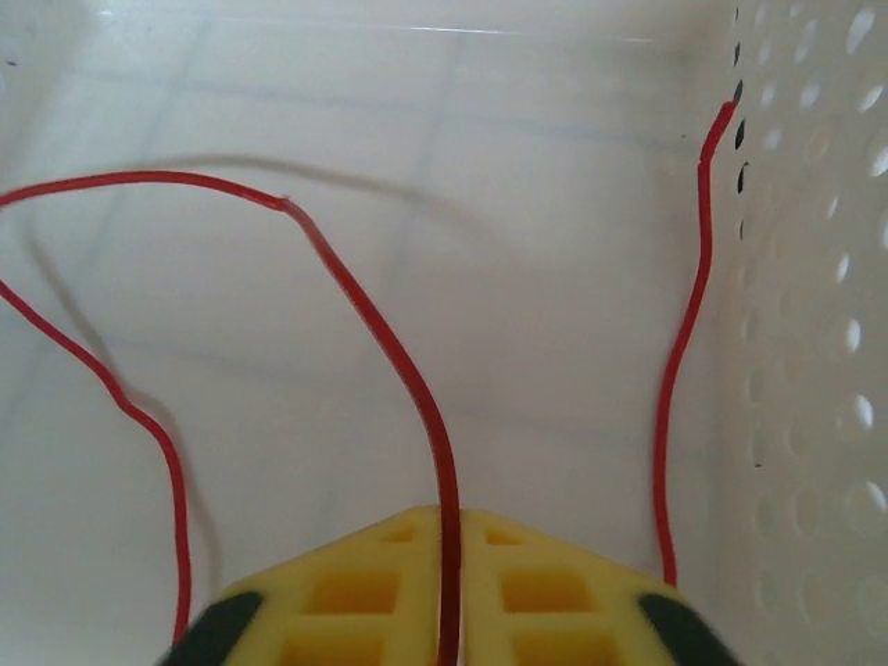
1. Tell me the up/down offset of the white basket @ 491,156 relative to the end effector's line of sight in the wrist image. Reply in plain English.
Shift 1.8 inches up to line up.
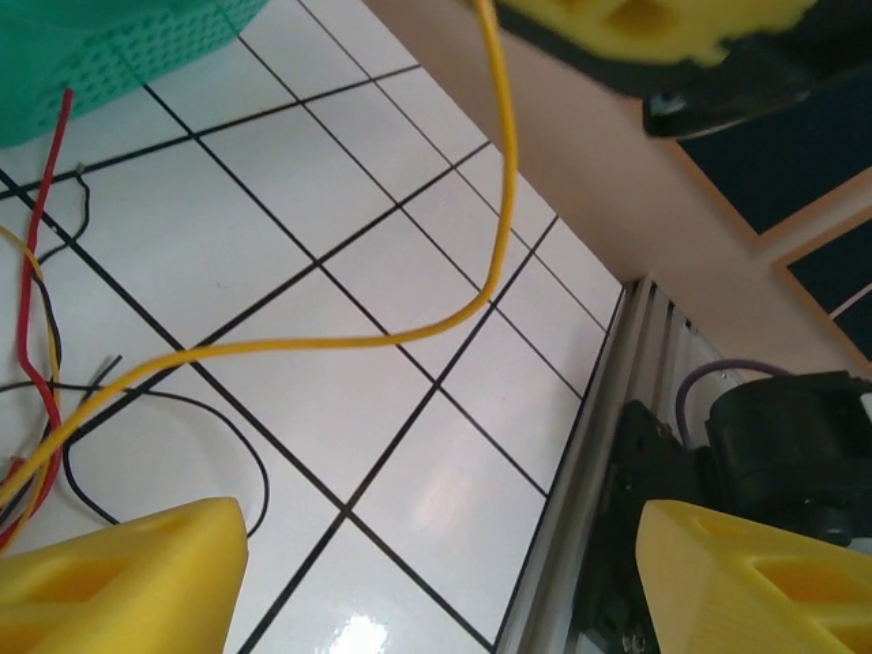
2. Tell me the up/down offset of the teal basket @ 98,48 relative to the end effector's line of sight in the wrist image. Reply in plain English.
Shift 3.1 inches up to line up.
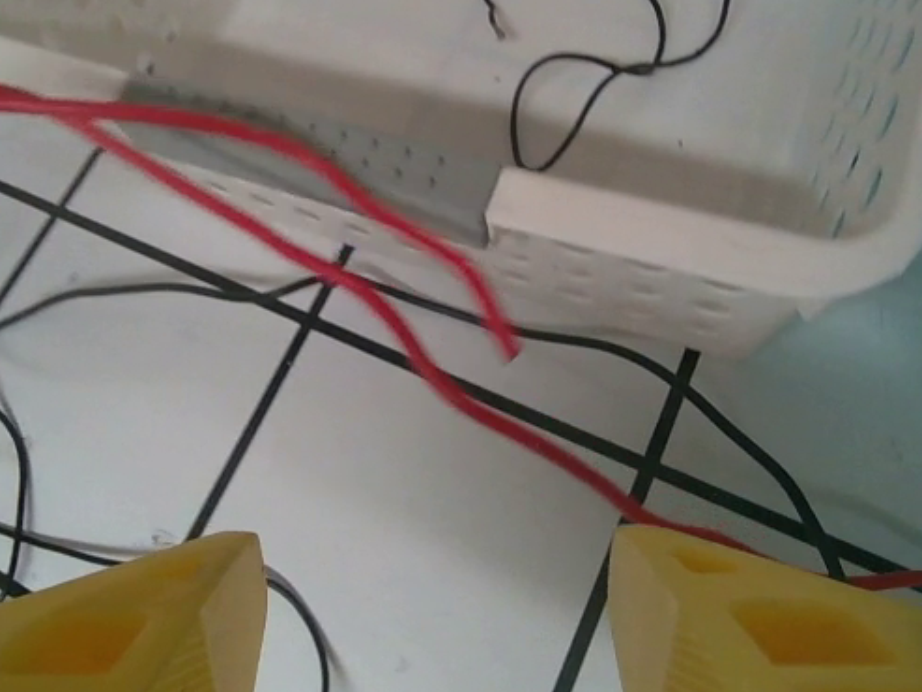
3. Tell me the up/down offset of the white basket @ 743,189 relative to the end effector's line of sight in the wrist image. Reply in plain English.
Shift 0.4 inches up to line up.
